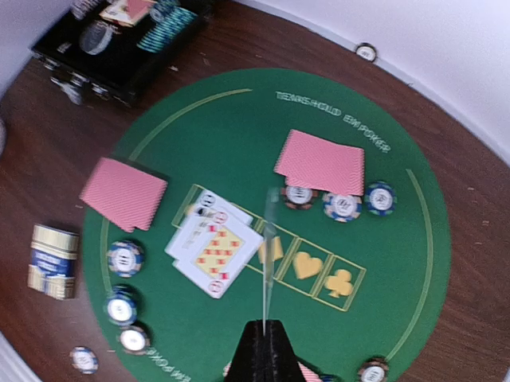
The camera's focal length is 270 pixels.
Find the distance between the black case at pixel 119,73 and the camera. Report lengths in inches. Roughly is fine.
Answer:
It's roughly 13 inches from the lens.
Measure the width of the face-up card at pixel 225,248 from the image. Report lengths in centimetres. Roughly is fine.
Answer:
Best guess: 6 centimetres.
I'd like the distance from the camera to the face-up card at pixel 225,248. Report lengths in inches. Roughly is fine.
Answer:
Roughly 12 inches from the viewpoint.
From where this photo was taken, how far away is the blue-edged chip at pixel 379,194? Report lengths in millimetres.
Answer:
Looks like 303 millimetres.
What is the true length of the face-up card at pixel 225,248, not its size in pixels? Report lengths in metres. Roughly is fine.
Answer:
About 0.09 metres, I think.
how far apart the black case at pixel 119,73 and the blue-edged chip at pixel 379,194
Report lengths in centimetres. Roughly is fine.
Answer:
About 38 centimetres.
